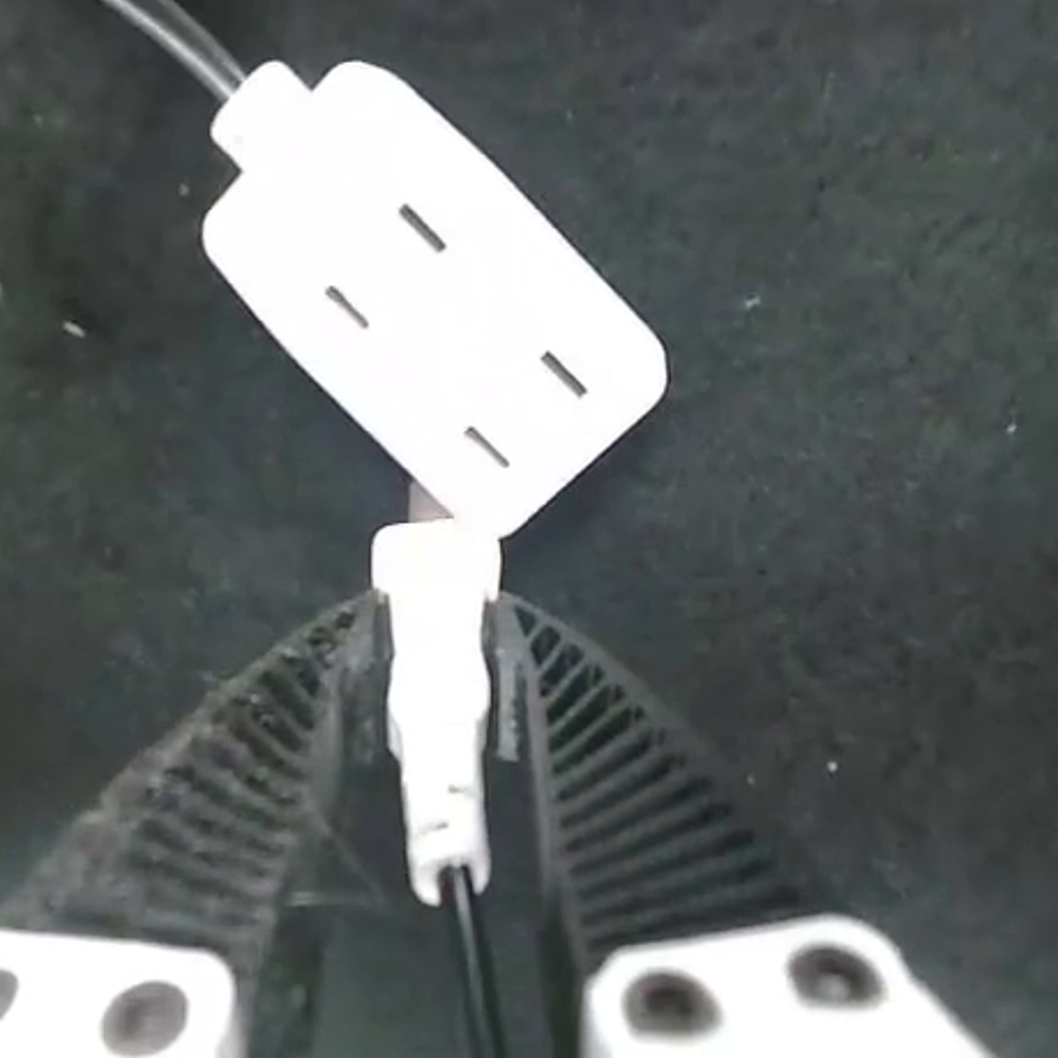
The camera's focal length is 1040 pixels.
How far should the jaws open to grab the plug at (367, 233)? Report lengths in inches. Answer: 1.2in
Camera distance of the plug at (367, 233)? Report lengths in inches. Answer: 4.4in
I'm curious how long the plug at (367, 233) is. Report lengths in inches. Answer: 2.2in
